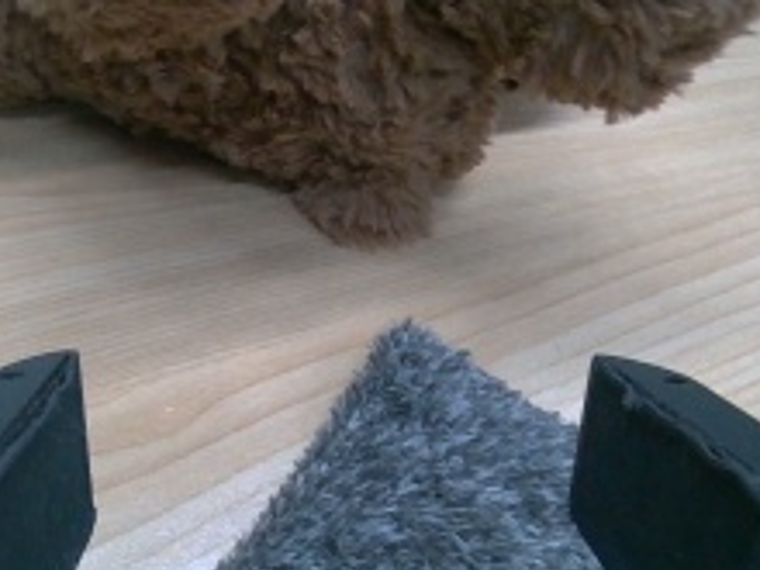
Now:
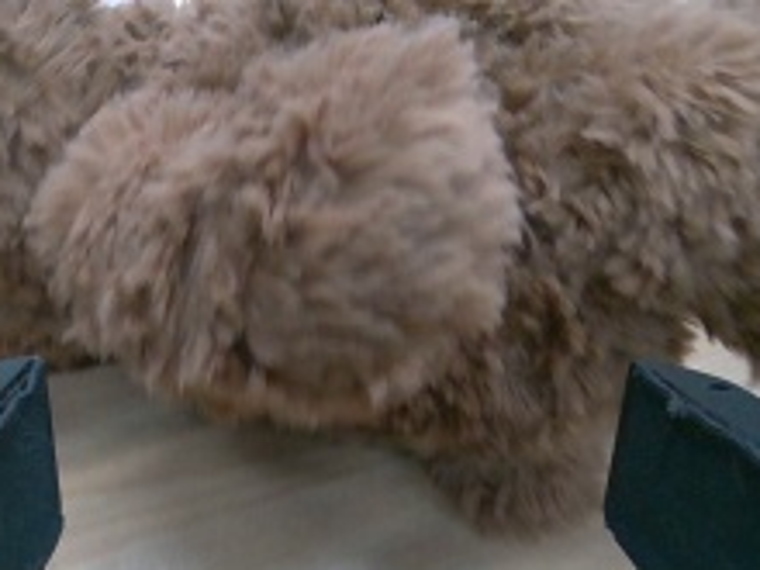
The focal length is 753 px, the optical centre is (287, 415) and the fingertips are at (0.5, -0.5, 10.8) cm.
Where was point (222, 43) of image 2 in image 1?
out of view
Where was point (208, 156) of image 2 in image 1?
out of view
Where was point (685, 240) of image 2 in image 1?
out of view
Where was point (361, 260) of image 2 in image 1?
out of view
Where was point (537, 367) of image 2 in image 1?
[370, 65]
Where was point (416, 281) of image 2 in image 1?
out of view
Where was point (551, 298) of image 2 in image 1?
[380, 2]
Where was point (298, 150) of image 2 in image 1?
out of view
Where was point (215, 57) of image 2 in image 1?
out of view
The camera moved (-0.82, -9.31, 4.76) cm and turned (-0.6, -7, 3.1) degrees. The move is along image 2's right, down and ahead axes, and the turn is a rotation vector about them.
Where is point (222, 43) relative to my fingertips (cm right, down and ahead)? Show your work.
Same point in image 1: out of view, so can't triangulate
Depth by eye: about 16.7 cm
Right of the camera = (x - centre x) * depth / focal length = (222 - 287) * 16.7 / 753 = -1.4 cm
Down from the camera = (y - centre y) * depth / focal length = (43 - 415) * 16.7 / 753 = -8.3 cm
From the fingertips = (right, down, depth) - fingertips = (-1.4, -8.3, 16.7) - (0.5, -0.5, 10.8) = (-1.9, -7.8, 5.9) cm
Would closing now pinch that exact spot? no
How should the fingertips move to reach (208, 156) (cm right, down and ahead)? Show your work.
Same point in image 1: out of view, so can't triangulate
Depth by eye: about 13.2 cm
Right of the camera = (x - centre x) * depth / focal length = (208 - 287) * 13.2 / 753 = -1.4 cm
Down from the camera = (y - centre y) * depth / focal length = (156 - 415) * 13.2 / 753 = -4.5 cm
From the fingertips = (right, down, depth) - fingertips = (-1.4, -4.5, 13.2) - (0.5, -0.5, 10.8) = (-1.9, -4.0, 2.4) cm
Would closing now pinch that exact spot? no
